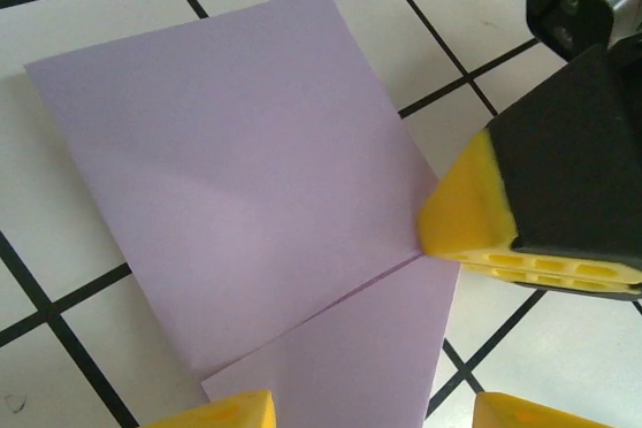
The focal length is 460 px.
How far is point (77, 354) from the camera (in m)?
0.13
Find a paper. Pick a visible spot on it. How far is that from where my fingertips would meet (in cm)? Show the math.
Where the fingertips would meet: at (372, 414), depth ≈ 9.4 cm
Paper: at (230, 176), depth ≈ 16.5 cm
Forward = object depth − fingertip depth = 16.5 − 9.4 = 7.1 cm
Right of the fingertips ≈ -5.0 cm
Down from the fingertips ≈ -6.0 cm
Distance = √(forward² + right² + down²) = √(7.1² + (-5.0)² + (-6.0)²) = 10.6 cm
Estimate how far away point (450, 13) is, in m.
0.23
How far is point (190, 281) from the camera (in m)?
0.15
